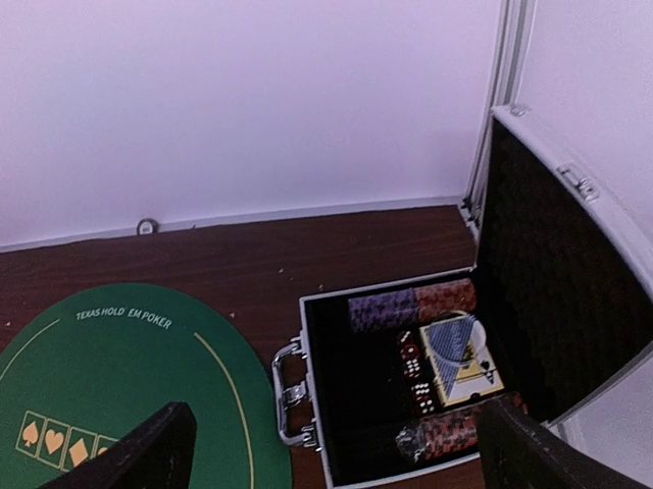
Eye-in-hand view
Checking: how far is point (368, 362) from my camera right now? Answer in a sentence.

Relative to the camera, point (368, 362) sits at a depth of 338 millimeters.

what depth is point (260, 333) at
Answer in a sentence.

The camera's distance to point (260, 333) comes out to 381 millimeters.

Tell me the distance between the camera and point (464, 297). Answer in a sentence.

Point (464, 297) lies at roughly 352 millimeters from the camera.

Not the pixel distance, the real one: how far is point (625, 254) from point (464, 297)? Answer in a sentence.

The distance separating point (625, 254) and point (464, 297) is roughly 227 millimeters.

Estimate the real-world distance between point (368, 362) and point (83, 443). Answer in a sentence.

Point (368, 362) and point (83, 443) are 341 millimeters apart.

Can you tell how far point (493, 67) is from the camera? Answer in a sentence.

The estimated depth of point (493, 67) from the camera is 383 millimeters.

